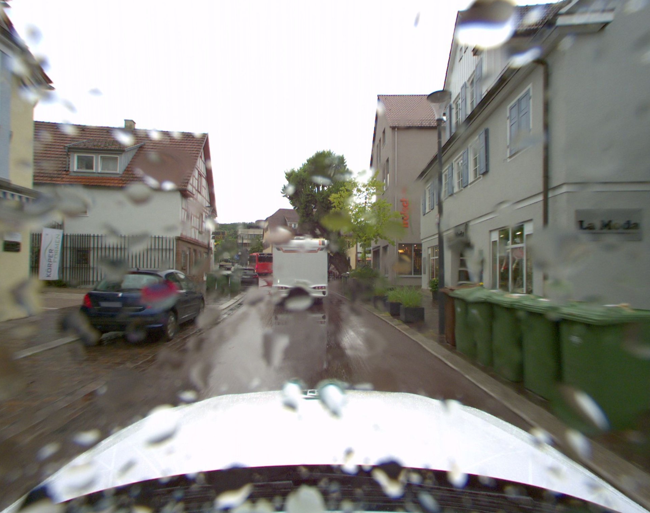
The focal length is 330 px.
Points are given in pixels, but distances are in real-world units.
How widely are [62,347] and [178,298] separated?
85.1 inches

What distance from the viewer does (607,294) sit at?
6.88m

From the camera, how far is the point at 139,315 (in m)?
5.83

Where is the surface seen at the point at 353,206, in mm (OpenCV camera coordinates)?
(1479, -2565, 17405)

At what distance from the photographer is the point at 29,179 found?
8.42 m

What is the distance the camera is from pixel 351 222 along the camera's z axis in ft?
51.4

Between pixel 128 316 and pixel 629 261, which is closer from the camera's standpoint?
pixel 128 316

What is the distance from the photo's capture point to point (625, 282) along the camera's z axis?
6899 mm

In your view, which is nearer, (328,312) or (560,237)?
(560,237)

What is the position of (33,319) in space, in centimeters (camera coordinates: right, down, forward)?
(-732, 156, 786)

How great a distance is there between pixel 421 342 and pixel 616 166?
5.29 meters

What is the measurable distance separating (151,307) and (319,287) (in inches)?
296

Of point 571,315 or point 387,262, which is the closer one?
point 571,315

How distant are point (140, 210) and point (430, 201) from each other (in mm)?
16124

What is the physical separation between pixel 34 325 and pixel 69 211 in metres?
13.4

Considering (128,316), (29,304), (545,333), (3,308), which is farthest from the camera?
(29,304)

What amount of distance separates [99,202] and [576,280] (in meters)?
21.2

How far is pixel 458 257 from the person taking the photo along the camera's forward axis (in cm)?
1399

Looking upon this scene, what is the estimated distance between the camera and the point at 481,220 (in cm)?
1104

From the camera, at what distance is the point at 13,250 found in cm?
789

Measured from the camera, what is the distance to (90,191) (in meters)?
17.8

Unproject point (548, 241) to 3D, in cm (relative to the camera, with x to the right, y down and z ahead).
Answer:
(493, -32, 751)

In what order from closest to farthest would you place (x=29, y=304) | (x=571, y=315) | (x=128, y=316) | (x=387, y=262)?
(x=571, y=315) → (x=128, y=316) → (x=29, y=304) → (x=387, y=262)
